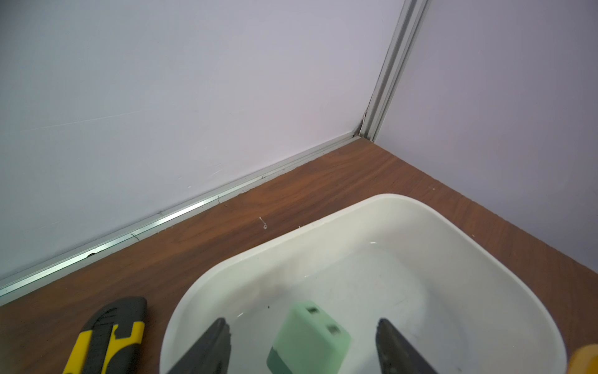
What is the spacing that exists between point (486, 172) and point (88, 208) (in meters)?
0.546

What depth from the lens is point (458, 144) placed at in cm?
37.5

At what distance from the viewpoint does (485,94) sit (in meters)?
0.327

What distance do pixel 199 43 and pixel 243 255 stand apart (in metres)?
0.181

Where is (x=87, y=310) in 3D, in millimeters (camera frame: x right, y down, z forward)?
(-175, 82, 172)

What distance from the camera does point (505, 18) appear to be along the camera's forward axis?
0.286 meters

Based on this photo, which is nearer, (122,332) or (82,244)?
(122,332)

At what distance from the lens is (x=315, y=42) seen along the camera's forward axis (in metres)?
0.272

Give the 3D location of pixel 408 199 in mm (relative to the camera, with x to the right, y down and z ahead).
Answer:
(110, -3, 211)

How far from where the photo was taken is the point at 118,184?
8.09 inches

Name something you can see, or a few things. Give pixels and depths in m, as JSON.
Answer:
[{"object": "knife", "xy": [106, 336], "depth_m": 0.145}]

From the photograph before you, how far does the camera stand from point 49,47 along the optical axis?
5.28 inches

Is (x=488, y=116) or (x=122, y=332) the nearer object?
(x=122, y=332)

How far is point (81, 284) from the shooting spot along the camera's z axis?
18.8 cm

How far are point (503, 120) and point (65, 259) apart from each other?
0.576 metres

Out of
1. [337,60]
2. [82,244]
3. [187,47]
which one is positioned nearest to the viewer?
[187,47]

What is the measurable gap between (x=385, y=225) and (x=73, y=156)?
293mm

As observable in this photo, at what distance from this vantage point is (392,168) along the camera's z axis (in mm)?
377
